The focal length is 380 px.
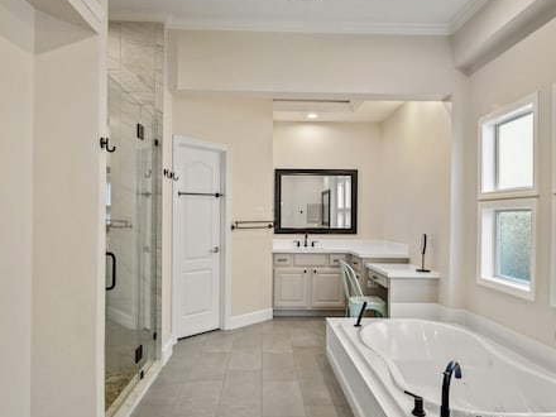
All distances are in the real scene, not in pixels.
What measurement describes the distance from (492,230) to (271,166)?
2419mm

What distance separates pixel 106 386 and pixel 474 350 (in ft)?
8.48

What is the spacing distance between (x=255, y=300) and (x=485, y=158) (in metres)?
2.81

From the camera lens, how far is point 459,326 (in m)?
3.07

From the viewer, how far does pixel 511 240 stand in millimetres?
2821

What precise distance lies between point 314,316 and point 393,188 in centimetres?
194

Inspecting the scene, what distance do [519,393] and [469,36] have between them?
2551 mm

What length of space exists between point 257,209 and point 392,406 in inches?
113

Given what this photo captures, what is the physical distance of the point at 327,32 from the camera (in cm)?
320

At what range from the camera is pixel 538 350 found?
2373mm

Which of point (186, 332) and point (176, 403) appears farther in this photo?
point (186, 332)

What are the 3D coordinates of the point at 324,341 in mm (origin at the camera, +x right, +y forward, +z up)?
(464, 3822, -1342)

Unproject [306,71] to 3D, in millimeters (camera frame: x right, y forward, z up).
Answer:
(240, 3222, 1160)

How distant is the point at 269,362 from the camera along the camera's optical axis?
10.8 ft

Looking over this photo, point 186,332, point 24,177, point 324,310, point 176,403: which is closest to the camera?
point 24,177

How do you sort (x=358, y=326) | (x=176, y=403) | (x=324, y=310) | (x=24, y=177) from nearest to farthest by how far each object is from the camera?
(x=24, y=177) → (x=176, y=403) → (x=358, y=326) → (x=324, y=310)

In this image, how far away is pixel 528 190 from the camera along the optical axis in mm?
2468

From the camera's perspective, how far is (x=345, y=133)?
5.43m

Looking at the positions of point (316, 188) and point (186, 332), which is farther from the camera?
point (316, 188)

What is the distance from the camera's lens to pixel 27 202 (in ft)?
5.68

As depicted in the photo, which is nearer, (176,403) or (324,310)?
(176,403)

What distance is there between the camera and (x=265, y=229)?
452cm

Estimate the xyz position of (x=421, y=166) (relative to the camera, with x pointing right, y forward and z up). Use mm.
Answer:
(1529, 4074, 452)
